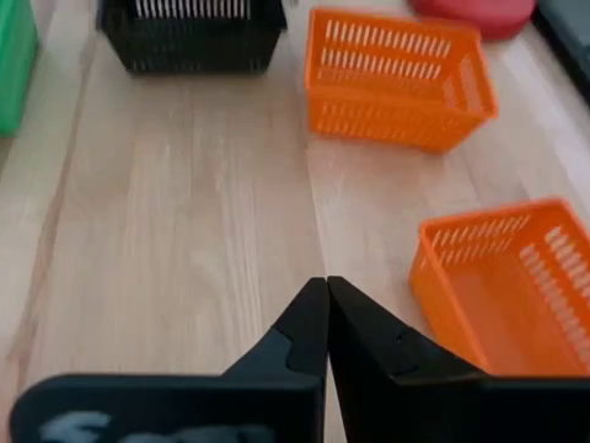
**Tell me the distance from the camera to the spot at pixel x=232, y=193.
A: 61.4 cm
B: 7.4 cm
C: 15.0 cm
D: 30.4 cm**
D

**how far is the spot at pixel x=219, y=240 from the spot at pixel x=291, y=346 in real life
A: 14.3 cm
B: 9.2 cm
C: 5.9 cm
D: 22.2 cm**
D

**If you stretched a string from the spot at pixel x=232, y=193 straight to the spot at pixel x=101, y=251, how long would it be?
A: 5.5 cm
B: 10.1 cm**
B

